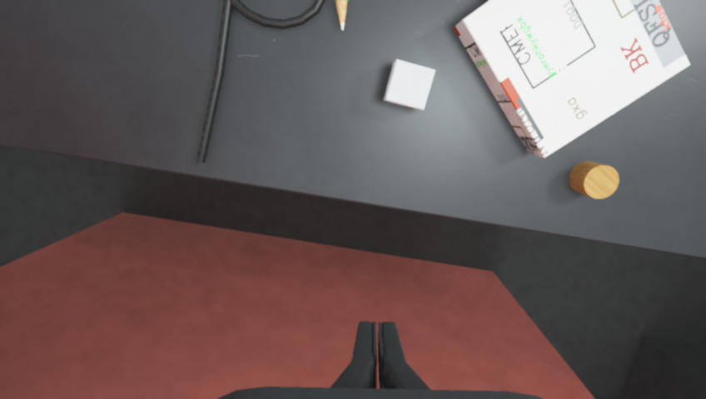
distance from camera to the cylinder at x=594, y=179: 12 inches
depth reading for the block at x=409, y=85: 11 inches
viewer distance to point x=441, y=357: 25 inches
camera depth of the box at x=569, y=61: 11 inches
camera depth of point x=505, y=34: 11 inches
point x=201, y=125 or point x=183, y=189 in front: point x=201, y=125
